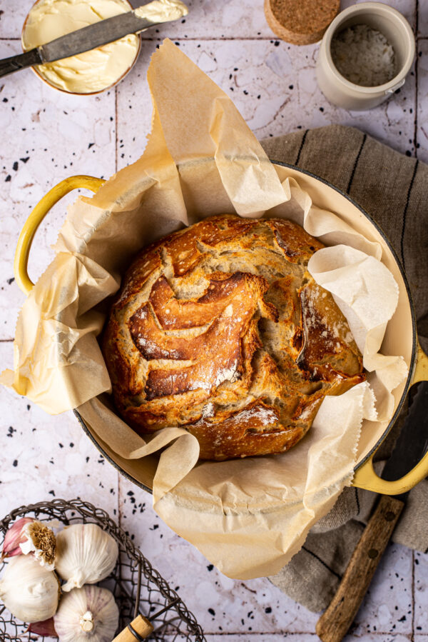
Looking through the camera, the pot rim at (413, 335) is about 0.630 metres away.
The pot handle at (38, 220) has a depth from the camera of 0.632 metres.
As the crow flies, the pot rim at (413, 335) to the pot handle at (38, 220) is 0.291 metres.
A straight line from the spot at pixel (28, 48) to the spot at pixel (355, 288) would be 0.395 metres long.
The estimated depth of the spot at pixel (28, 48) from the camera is 0.789 metres.
